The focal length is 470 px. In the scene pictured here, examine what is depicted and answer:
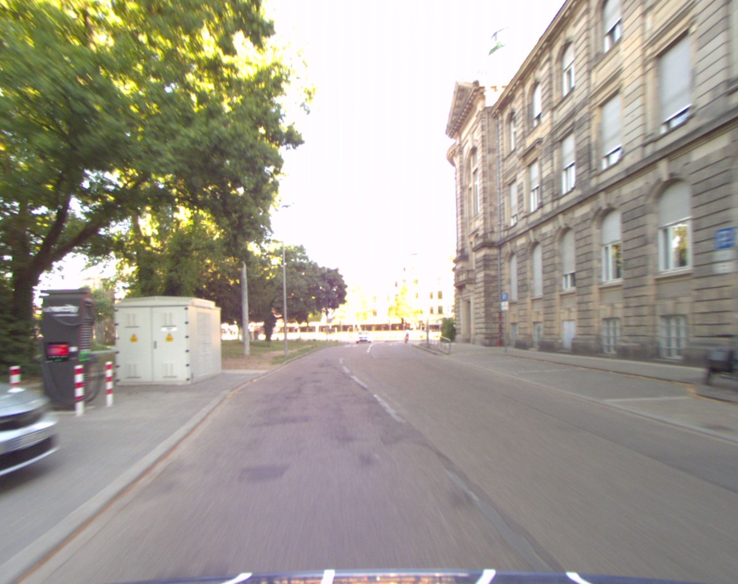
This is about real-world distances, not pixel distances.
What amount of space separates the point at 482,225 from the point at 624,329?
1615cm

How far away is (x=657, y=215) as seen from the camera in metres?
17.1

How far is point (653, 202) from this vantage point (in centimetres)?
1712

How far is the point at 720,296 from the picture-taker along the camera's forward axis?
13935 mm

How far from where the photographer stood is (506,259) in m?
31.0

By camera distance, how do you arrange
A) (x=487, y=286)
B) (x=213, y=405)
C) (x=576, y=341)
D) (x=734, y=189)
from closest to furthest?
(x=213, y=405)
(x=734, y=189)
(x=576, y=341)
(x=487, y=286)

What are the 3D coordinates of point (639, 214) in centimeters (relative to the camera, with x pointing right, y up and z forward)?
(927, 257, 1760)

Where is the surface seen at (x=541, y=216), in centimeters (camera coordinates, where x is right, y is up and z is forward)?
(873, 377, 2571)

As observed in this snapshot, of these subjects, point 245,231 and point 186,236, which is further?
point 186,236

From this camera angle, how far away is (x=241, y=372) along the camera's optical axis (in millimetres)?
17678

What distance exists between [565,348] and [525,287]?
5500 millimetres

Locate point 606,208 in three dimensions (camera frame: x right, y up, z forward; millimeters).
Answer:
(9140, 3134, 19705)

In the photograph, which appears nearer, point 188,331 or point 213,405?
point 213,405

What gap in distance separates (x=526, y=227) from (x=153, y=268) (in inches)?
795

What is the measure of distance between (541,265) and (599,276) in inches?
243

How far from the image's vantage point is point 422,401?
36.0 ft

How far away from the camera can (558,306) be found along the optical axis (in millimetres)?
23887

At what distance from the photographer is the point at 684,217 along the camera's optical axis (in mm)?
15983

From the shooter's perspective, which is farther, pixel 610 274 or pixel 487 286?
pixel 487 286

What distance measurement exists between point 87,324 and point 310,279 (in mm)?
39677

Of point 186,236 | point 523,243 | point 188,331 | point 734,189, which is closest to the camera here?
point 188,331

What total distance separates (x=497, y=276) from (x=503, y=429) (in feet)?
81.9

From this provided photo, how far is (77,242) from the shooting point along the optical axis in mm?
14690
